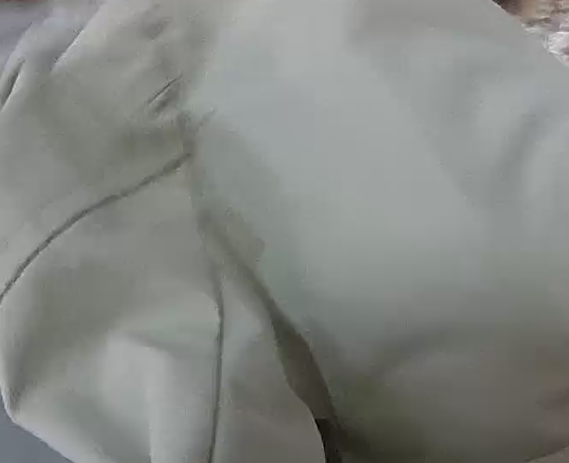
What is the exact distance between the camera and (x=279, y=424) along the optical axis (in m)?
0.09

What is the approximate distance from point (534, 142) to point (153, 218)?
0.10 meters

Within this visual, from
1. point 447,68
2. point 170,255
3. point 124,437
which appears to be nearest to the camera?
point 124,437

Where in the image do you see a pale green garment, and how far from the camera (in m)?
(376, 203), 0.125 m

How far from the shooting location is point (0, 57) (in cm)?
31.3

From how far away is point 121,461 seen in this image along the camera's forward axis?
85 mm

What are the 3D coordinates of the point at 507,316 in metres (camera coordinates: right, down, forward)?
(0.053, 0.019, 0.117)

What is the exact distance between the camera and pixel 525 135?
0.416 feet

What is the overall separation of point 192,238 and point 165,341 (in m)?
0.03

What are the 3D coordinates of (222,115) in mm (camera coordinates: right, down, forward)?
(-16, -31, 139)

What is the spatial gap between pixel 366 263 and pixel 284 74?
2.15 inches

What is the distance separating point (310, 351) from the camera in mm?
126

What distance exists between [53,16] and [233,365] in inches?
15.50

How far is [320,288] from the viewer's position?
0.12m

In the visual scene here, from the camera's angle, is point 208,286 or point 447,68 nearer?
point 208,286

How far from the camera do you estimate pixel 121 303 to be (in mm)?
102

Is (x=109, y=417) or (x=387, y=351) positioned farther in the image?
(x=387, y=351)

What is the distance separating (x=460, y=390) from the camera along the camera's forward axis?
0.12 meters
